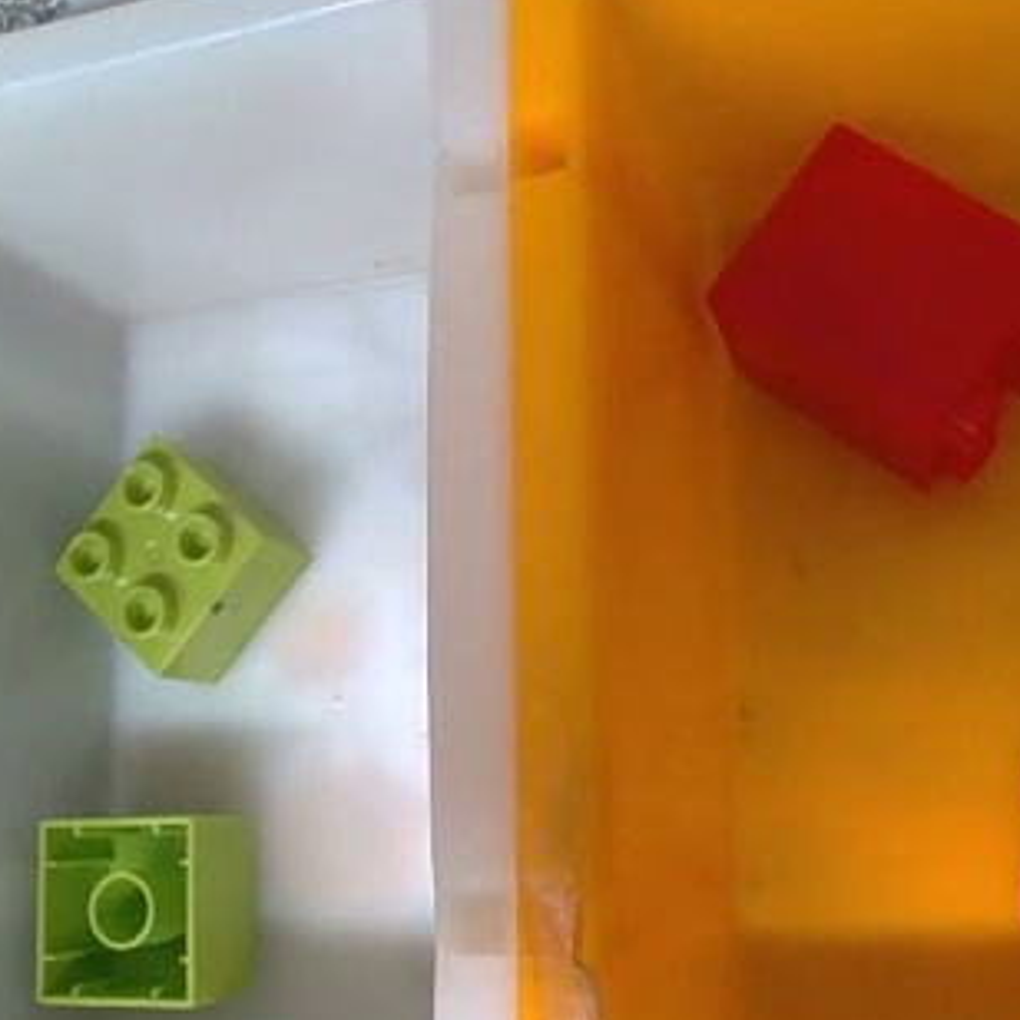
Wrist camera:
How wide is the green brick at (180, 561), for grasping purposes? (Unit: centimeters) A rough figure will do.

4 centimetres

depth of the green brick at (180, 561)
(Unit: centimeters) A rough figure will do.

23 centimetres

